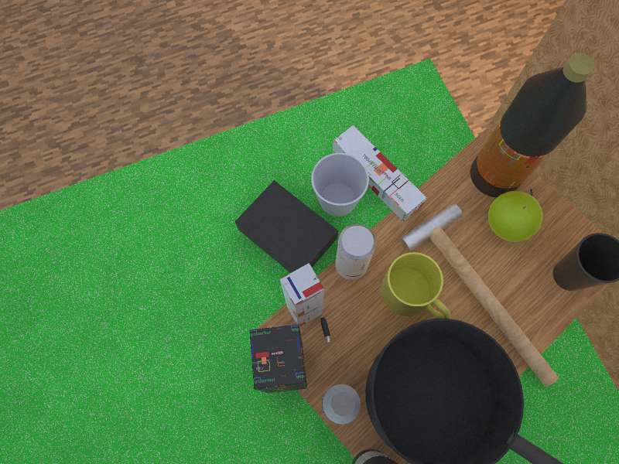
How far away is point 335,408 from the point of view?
26.51 inches

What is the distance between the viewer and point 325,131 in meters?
0.95

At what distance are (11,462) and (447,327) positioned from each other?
67.4 centimetres

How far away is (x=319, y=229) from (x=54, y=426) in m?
0.50

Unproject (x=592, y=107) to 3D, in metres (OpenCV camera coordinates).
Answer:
(0.567, -0.250, 1.051)

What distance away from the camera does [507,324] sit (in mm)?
807

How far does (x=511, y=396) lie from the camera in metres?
0.72

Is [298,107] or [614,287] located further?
[614,287]

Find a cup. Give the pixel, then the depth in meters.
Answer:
[340, 182], 0.908 meters

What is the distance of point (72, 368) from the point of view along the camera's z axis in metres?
0.82

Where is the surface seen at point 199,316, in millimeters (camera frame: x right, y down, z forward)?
(-177, 136, 842)

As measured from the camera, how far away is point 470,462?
2.329ft

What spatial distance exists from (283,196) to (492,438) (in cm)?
47.7

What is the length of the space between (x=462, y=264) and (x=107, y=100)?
4.745 feet

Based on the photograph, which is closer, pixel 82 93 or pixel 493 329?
pixel 493 329

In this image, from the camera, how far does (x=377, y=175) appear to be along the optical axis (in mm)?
873

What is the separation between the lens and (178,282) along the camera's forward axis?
86.0 cm

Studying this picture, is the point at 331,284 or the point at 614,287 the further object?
the point at 614,287
